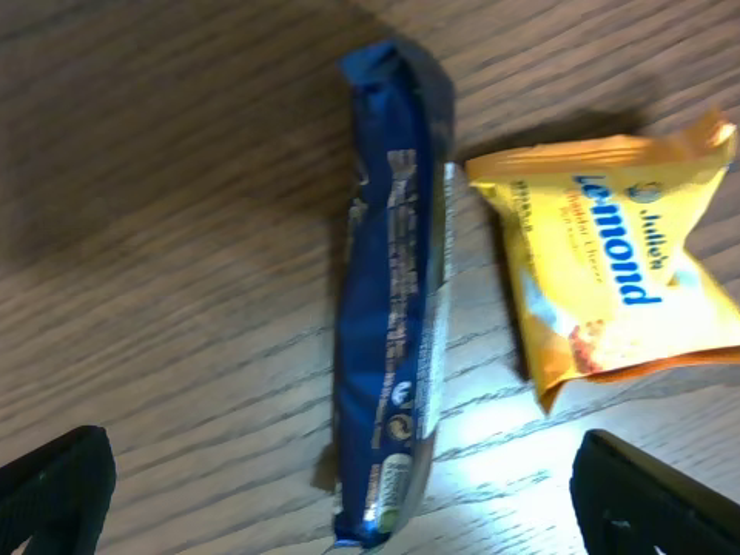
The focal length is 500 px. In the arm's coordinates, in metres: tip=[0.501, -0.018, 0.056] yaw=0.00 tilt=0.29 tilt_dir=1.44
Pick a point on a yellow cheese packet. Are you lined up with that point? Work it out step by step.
Yellow cheese packet: pixel (628, 310)
Going straight down, the gripper lands at: (328, 350)
Error right in the picture: about 0.080 m
Error up in the picture: about 0.019 m
Picture right, in the arm's axes = (cos(yaw), sin(yaw)) = (cos(0.00), sin(0.00)) = (1.000, 0.000)
Picture up, in the arm's axes = (-sin(yaw), cos(yaw)) = (0.000, 1.000)
Move = error right * picture right + error up * picture up = 0.080 * (1.000, 0.000) + 0.019 * (0.000, 1.000) = (0.080, 0.019) m
Target = tip + move = (0.501, -0.018) + (0.080, 0.019) = (0.581, 0.001) m
Distance to move = sqrt(0.080^2 + 0.019^2) = 0.082 m
Lined up (within 0.02 m)? 0.082 >= 0.02, so no
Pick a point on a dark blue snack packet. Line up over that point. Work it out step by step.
Dark blue snack packet: pixel (393, 295)
Going straight down, the gripper lands at: (328, 350)
Error right in the picture: about 0.017 m
Error up in the picture: about 0.023 m
Picture right, in the arm's axes = (cos(yaw), sin(yaw)) = (cos(0.00), sin(0.00)) = (1.000, 0.000)
Picture up, in the arm's axes = (-sin(yaw), cos(yaw)) = (0.000, 1.000)
Move = error right * picture right + error up * picture up = 0.017 * (1.000, 0.000) + 0.023 * (0.000, 1.000) = (0.017, 0.023) m
Target = tip + move = (0.501, -0.018) + (0.017, 0.023) = (0.518, 0.005) m
Distance to move = sqrt(0.017^2 + 0.023^2) = 0.029 m
Lined up before the move (within 0.02 m)? 0.029 >= 0.02, so no
